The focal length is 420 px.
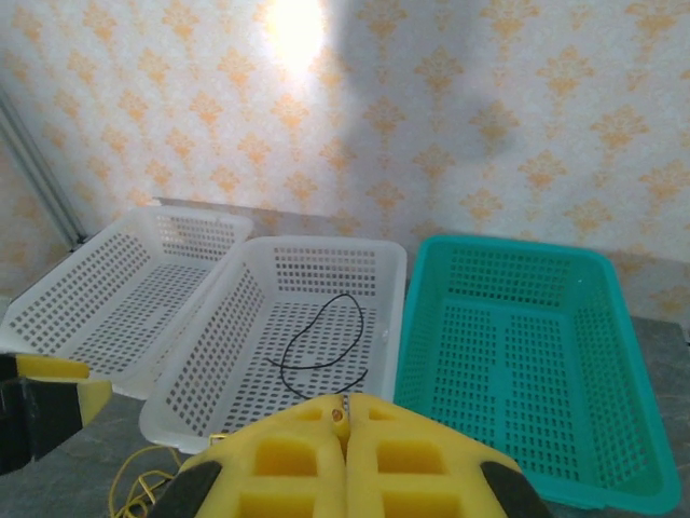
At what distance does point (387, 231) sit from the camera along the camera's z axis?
2.268 feet

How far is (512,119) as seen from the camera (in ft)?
1.718

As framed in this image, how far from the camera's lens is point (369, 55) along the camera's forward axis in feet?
1.736

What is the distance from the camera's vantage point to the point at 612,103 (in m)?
0.478

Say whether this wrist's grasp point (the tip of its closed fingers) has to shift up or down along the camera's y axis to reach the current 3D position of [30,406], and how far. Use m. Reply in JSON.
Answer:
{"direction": "down", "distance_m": 0.075}

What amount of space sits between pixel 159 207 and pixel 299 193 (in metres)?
0.280

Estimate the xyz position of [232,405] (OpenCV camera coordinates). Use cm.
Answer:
(-15.5, 19.8, 55.6)

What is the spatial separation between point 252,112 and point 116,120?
0.273m

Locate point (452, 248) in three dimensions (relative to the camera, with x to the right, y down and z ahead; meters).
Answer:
(0.156, -0.010, 0.639)

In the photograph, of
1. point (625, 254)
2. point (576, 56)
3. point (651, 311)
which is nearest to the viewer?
point (576, 56)

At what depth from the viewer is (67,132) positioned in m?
0.778

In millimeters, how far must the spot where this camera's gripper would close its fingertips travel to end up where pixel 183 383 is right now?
468

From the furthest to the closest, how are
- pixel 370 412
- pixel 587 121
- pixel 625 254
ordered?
pixel 625 254 → pixel 587 121 → pixel 370 412

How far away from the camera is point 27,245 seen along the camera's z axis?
33.73 inches

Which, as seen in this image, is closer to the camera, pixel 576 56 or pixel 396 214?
pixel 576 56

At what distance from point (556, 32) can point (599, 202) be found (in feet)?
0.739

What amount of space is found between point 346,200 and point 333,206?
0.091 ft

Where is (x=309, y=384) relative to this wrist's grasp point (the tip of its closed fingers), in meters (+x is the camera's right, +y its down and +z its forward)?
(-0.054, 0.140, 0.479)

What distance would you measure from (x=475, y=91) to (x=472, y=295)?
1.009ft

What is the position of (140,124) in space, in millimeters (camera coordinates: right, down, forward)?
(-355, -223, 713)

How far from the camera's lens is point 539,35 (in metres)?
0.460

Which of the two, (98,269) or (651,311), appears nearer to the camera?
(651,311)

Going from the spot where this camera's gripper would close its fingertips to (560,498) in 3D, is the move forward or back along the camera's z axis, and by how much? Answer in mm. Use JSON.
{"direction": "forward", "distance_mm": 264}

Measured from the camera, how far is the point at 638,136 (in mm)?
491

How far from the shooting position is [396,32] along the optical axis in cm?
50.3

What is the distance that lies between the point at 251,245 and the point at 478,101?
390mm

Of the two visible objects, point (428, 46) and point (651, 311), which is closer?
point (428, 46)
